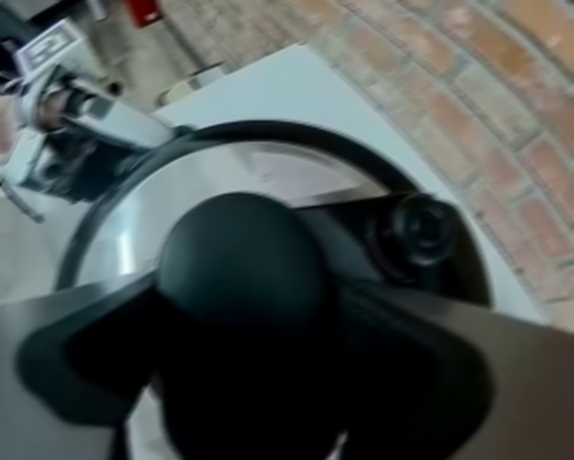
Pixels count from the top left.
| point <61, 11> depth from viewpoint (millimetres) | 1349 |
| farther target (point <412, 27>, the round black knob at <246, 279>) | point <412, 27> |
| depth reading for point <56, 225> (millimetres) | 344 |
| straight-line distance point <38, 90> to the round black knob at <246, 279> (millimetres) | 208 |
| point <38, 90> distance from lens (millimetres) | 133 |
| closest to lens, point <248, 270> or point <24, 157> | point <248, 270> |
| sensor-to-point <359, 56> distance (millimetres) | 373 |
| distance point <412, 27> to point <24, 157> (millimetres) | 441 |
